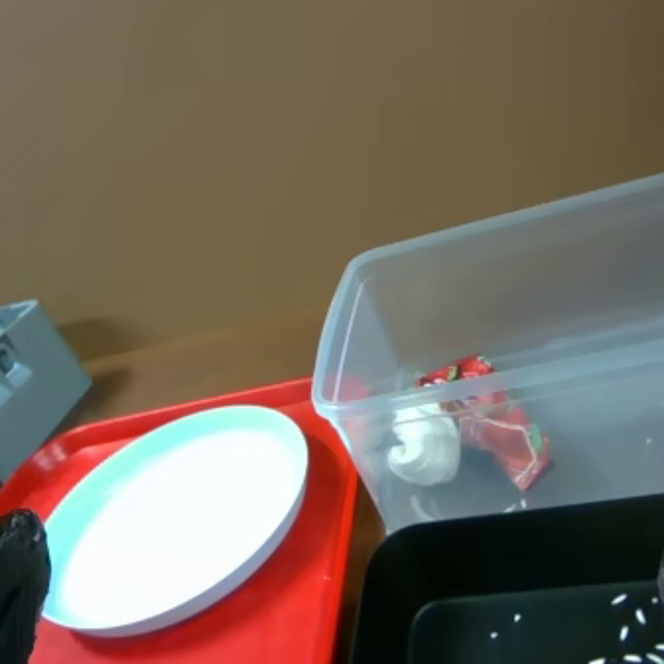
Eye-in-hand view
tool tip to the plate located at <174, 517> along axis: 247 mm
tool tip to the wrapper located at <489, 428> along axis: 163 mm
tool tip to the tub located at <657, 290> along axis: 317 mm
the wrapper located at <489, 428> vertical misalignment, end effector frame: down 94 mm
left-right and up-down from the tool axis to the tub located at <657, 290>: right 198 mm / down 93 mm
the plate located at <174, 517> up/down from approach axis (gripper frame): down 224 mm
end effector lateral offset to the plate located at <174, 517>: left 118 mm
